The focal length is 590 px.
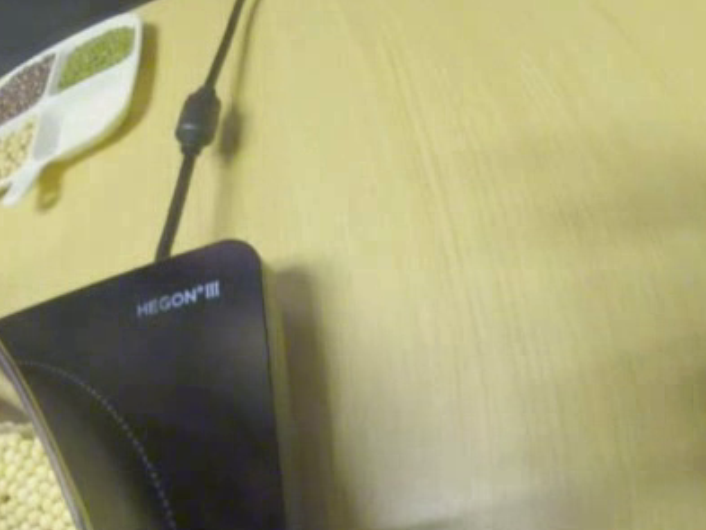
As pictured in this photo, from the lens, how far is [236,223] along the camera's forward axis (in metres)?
0.203

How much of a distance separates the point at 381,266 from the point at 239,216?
58 millimetres

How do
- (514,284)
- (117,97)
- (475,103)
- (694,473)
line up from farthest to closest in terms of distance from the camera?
(117,97), (475,103), (514,284), (694,473)

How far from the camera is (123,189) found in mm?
230

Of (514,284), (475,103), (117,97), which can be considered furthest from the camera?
(117,97)

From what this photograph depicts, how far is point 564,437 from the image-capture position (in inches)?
5.56

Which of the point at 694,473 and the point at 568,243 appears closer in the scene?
the point at 694,473

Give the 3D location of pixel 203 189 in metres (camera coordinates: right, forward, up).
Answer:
(-0.055, 0.215, 0.034)

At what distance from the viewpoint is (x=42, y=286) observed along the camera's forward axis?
0.221 m

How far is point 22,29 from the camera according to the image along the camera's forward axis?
33.3 cm

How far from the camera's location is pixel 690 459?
0.422 ft

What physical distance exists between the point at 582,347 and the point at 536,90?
0.344ft

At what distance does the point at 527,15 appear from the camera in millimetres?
211

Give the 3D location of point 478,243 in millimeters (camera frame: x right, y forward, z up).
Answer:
(38, 173, 9)

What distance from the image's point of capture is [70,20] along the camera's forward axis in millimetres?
328

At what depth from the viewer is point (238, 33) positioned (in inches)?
9.99

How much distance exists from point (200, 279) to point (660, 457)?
14.1 centimetres

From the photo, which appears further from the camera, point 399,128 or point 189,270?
point 399,128

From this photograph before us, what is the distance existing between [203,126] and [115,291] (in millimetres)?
84

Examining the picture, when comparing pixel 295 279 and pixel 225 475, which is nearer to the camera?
pixel 225 475

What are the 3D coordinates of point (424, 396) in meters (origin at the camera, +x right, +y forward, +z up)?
(0.021, 0.158, -0.041)

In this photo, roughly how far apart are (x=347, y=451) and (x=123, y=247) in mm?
128

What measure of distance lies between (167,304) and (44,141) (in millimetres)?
165
